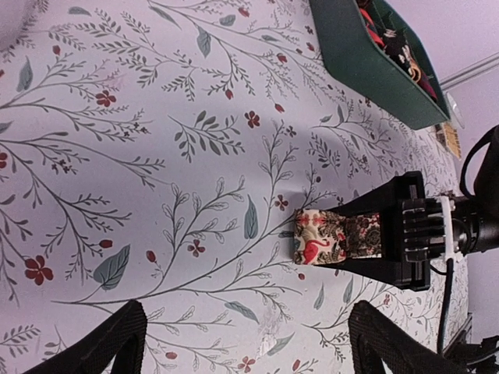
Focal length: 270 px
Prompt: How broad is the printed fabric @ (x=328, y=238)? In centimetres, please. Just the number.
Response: 4.0

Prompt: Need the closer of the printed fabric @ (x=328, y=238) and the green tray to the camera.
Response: printed fabric

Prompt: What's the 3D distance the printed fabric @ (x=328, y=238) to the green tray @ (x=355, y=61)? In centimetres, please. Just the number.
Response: 22.6

